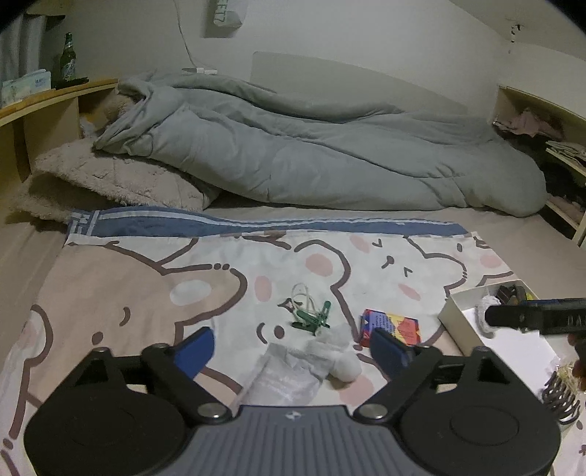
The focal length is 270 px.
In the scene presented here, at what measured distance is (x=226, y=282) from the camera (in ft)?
1.368

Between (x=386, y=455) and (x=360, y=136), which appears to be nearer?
(x=386, y=455)

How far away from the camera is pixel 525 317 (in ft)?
0.481

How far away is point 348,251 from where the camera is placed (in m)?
0.492

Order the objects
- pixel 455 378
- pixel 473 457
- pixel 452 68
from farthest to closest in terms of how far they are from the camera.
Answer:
1. pixel 452 68
2. pixel 455 378
3. pixel 473 457

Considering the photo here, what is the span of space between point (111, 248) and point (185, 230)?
14.6cm

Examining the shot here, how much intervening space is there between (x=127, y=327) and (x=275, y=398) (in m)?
0.219

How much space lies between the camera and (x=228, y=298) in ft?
1.306

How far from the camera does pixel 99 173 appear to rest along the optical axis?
41.3 cm

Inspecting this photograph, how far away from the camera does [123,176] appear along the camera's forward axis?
44.0 centimetres

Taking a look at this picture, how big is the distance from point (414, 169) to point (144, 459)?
2.815 feet

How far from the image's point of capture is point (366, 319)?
0.381 metres

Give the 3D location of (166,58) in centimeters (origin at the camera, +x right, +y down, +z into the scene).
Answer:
(-49.0, -81.8, 74.8)

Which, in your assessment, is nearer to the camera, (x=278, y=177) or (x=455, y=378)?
(x=455, y=378)

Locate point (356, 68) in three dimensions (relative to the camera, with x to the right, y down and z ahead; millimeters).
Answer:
(276, -855, 921)

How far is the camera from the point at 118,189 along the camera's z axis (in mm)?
433

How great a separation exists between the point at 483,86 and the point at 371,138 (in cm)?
110.7

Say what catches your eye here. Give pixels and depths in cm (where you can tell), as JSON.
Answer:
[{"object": "wooden bedside shelf", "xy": [44, 106]}, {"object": "fuzzy beige pillow", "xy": [110, 179], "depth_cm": 42.6}, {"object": "tissue pack", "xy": [26, 84]}, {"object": "rumpled grey duvet", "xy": [330, 153], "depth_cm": 68.1}, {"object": "green bottle", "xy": [68, 59]}]
